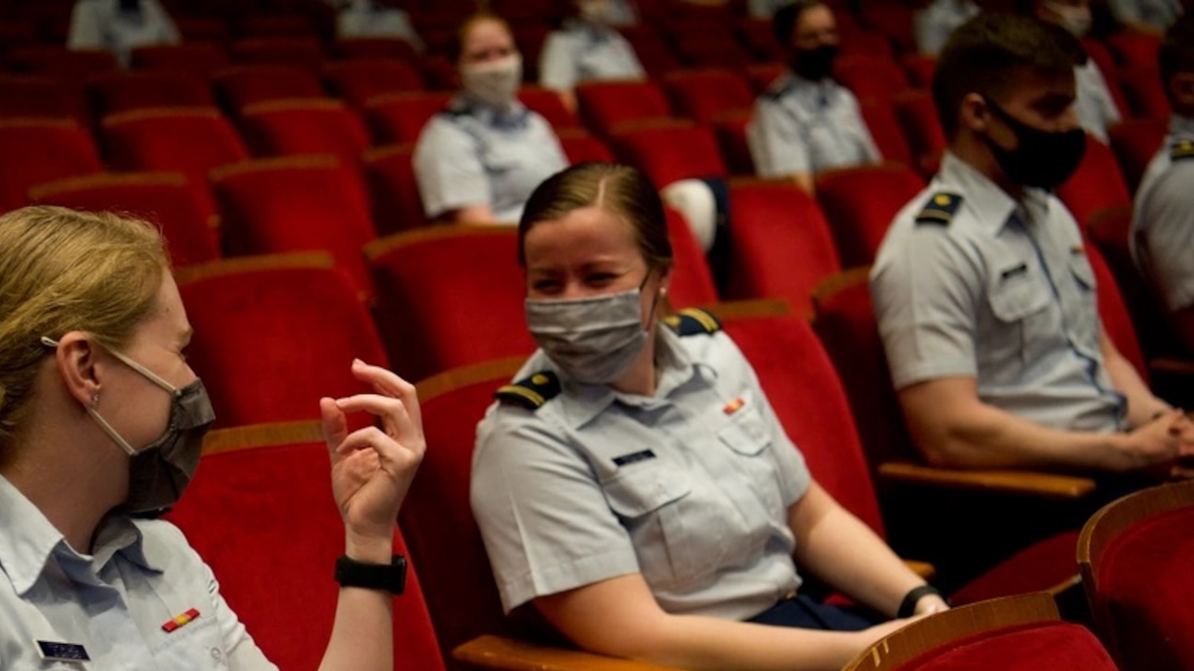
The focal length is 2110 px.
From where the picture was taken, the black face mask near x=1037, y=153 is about 2.68 m away.
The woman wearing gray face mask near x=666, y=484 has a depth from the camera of 2.13 m.
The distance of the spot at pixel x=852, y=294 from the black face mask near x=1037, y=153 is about 0.29 m.
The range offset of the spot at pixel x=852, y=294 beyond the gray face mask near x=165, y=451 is 1.07 m.
